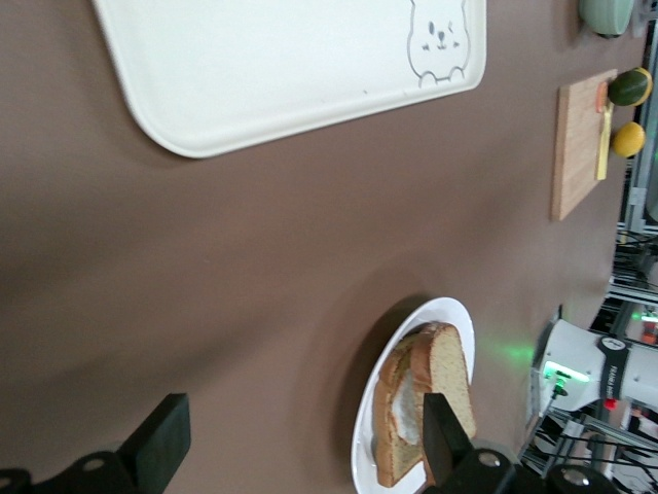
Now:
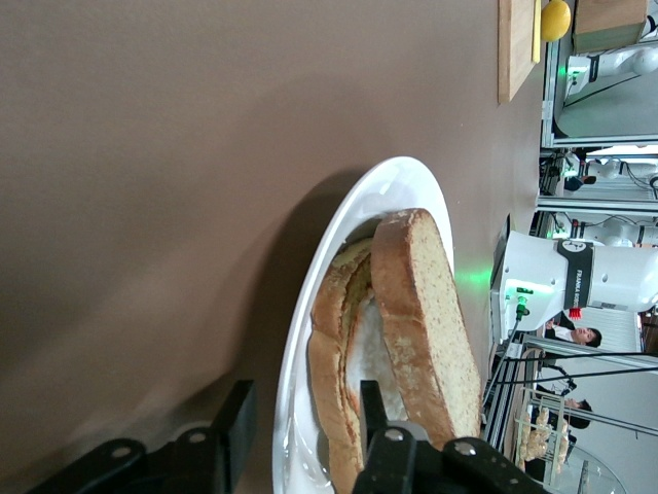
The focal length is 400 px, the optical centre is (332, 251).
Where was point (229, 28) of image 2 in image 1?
[363, 251]
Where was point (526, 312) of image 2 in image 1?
[564, 393]
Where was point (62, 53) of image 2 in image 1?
[313, 279]
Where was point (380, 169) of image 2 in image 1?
[423, 307]
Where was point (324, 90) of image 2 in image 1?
[402, 261]
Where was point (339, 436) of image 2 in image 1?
[383, 437]
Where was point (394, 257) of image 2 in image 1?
[422, 353]
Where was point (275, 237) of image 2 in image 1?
[368, 333]
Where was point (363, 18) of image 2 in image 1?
[430, 217]
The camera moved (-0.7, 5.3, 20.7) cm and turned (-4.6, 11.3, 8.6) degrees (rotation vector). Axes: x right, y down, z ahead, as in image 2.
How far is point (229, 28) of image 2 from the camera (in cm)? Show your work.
Same point in image 1: (363, 251)
Lens distortion: small
With the camera's turn undone = (363, 251) rotated by (4.6, -11.3, -8.6) degrees = (281, 220)
Parallax in y = 220 - 28 = 192 px
Pixels from centre = 220 - 251 = -31 px
Depth = (focal length * move down - pixels from centre * move ahead) / parallax = (400 * 5.3 - (-31) * 20.7) / 192 = (2120 - (-641.7)) / 192 = 2761.7 / 192 = 14.4 cm
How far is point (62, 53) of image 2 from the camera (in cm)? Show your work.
Same point in image 1: (313, 279)
Lens distortion: small
With the camera's turn undone = (313, 279) rotated by (4.6, -11.3, -8.6) degrees = (235, 256)
Parallax in y = 256 - 53 = 203 px
Pixels from centre = 256 - 251 = 5 px
Depth = (focal length * move down - pixels from centre * move ahead) / parallax = (400 * 5.3 - 5 * 20.7) / 203 = (2120 - 103.5) / 203 = 2016.5 / 203 = 9.9 cm
